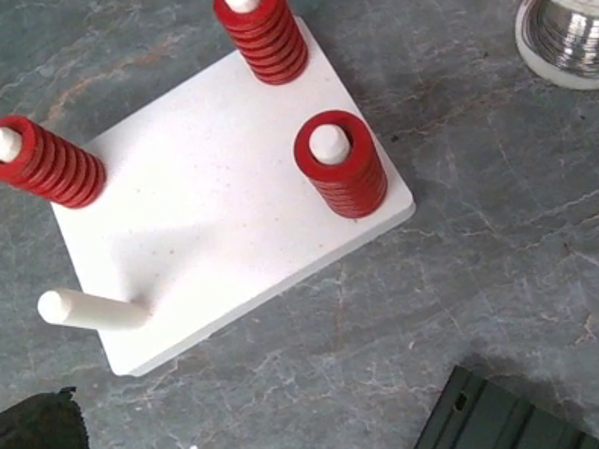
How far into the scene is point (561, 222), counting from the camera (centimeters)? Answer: Approximately 25.0 centimeters.
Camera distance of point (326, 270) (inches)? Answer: That's 10.8 inches.
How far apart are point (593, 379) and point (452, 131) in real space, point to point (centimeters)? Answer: My estimate is 12.4 centimeters.
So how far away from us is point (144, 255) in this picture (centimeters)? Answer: The camera is 28.5 centimeters from point (144, 255).
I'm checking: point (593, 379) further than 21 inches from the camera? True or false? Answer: false
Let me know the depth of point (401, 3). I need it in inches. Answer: It's 11.7 inches away.
